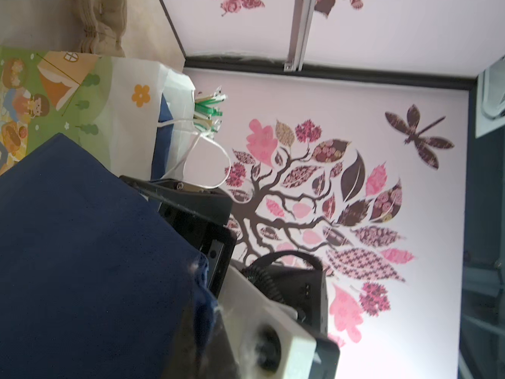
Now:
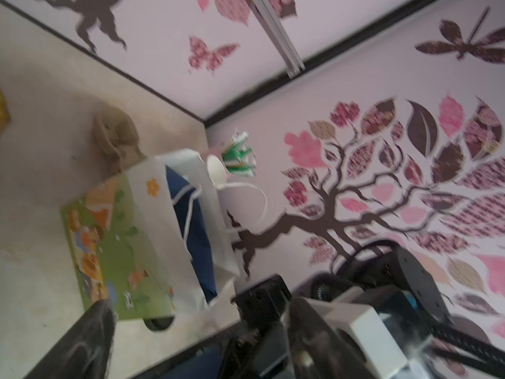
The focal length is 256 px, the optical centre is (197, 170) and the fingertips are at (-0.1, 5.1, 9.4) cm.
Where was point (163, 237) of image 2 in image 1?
[127, 154]
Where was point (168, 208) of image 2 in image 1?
[150, 128]
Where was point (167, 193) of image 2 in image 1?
[157, 111]
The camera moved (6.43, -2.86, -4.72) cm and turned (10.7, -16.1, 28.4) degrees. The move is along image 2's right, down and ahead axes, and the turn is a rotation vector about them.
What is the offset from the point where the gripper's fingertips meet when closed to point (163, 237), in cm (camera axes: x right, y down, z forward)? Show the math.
In image 1: (127, 154)
Lens distortion: small
Corrected for the turn = (127, 154) rotated by (-10.7, 16.1, -28.4) degrees = (210, 217)
Parallax in x = 210 - 163 = 47 px
Pixels from centre = 210 - 197 = 13 px
Depth = (focal length * move right - pixels from centre * move ahead) / parallax = (256 * 6.43 - 13 * (-4.72)) / 47 = (1646.08 - (-61.36)) / 47 = 1707.44 / 47 = 36.3 cm
Right of the camera ~ -4.9 cm
Down from the camera ~ 8.9 cm
From the fingertips = (right, down, depth) - fingertips = (-4.9, 8.9, 36.3) - (-0.1, 5.1, 9.4) = (-4.8, 3.8, 26.9) cm
Between the fingers? no
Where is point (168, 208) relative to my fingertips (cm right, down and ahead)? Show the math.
In image 1: (150, 128)
Lens distortion: small
Corrected for the turn = (150, 128) rotated by (-10.7, 16.1, -28.4) degrees = (218, 184)
Parallax in x = 218 - 168 = 50 px
Pixels from centre = 218 - 197 = 21 px
Depth = (focal length * move right - pixels from centre * move ahead) / parallax = (256 * 6.43 - 21 * (-4.72)) / 50 = (1646.08 - (-99.12)) / 50 = 1745.2 / 50 = 34.9 cm
Right of the camera ~ -4.0 cm
Down from the camera ~ 4.9 cm
From the fingertips = (right, down, depth) - fingertips = (-4.0, 4.9, 34.9) - (-0.1, 5.1, 9.4) = (-3.9, -0.2, 25.5) cm
Between the fingers? no
